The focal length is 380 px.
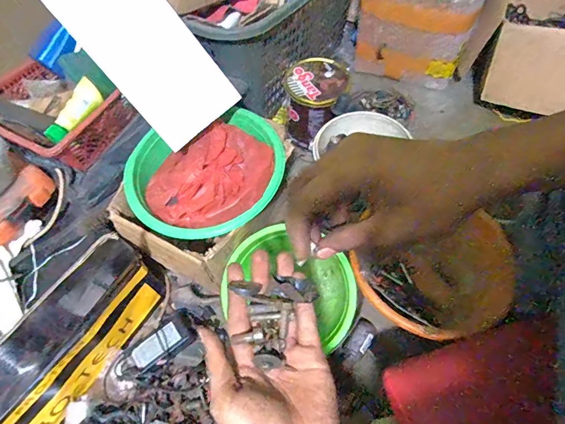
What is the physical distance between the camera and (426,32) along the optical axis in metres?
0.88

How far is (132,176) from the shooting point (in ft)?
2.12

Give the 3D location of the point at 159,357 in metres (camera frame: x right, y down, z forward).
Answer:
(-0.208, 0.246, 0.643)

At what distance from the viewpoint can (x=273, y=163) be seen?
2.151 feet

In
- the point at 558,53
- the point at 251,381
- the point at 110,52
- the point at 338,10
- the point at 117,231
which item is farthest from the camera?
the point at 338,10

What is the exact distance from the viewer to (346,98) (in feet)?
2.60

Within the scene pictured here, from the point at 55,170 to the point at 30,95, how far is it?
7.18 inches

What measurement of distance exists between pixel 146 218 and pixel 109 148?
14.4 cm

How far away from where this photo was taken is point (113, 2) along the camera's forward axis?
592mm

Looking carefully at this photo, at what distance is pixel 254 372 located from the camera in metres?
0.30

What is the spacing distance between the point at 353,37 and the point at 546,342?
812mm

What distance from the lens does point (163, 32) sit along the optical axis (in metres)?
0.62

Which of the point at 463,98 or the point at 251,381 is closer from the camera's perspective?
the point at 251,381

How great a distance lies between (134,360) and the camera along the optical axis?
0.65 meters

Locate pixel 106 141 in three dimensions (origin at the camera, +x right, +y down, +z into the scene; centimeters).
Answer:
(-30.0, -12.0, 64.9)

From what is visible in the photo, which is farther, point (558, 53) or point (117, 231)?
point (558, 53)

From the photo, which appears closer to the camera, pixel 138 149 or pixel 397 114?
pixel 138 149

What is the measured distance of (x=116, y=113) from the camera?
63.9 cm

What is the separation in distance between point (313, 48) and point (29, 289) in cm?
84.6

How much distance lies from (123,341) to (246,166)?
392mm

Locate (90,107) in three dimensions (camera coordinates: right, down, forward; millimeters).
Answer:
(-304, -165, 603)

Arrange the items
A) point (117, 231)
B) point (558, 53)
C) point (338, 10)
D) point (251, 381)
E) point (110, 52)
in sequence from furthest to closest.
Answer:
point (338, 10)
point (558, 53)
point (117, 231)
point (110, 52)
point (251, 381)

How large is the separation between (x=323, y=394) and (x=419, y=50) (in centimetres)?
87.6
